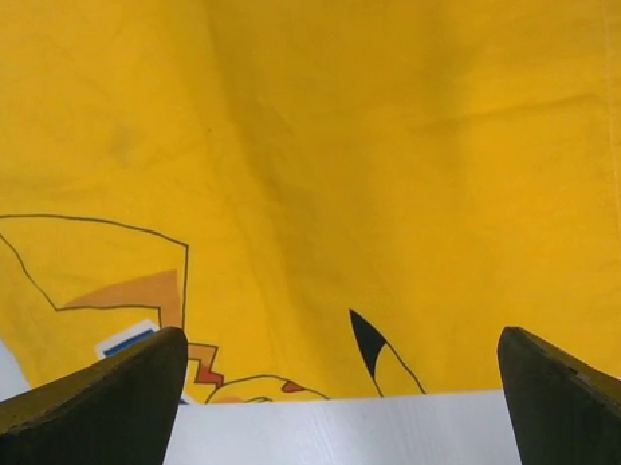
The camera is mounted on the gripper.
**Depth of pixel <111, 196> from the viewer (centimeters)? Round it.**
39

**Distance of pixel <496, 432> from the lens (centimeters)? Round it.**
38

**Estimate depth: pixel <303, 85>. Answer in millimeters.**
314

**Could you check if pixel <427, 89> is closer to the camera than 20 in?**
Yes.

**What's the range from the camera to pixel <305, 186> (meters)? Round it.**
0.34

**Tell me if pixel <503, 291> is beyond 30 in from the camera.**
No.

